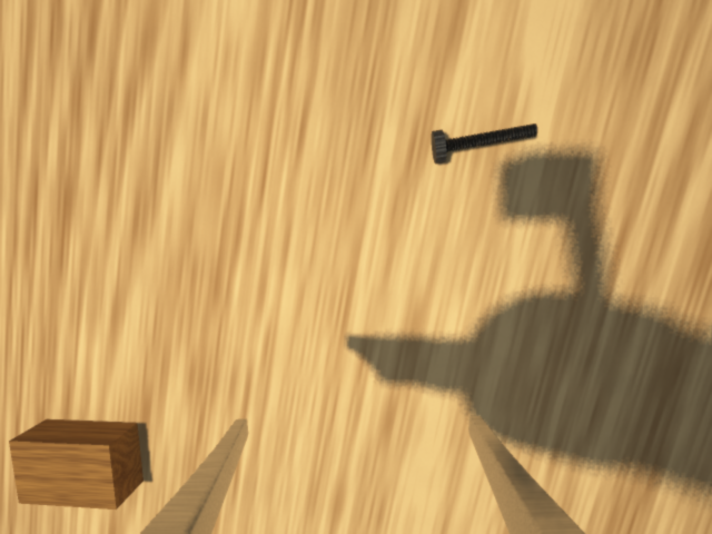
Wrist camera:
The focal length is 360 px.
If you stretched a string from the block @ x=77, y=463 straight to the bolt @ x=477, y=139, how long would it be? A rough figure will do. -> They're about 0.25 meters apart.
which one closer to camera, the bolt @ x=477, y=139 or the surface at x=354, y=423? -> The closer one is the bolt @ x=477, y=139.
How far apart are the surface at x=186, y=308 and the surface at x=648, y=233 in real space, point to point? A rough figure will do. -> I'd say 0.23 meters.
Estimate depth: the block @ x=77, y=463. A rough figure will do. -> I'd estimate 0.19 meters.
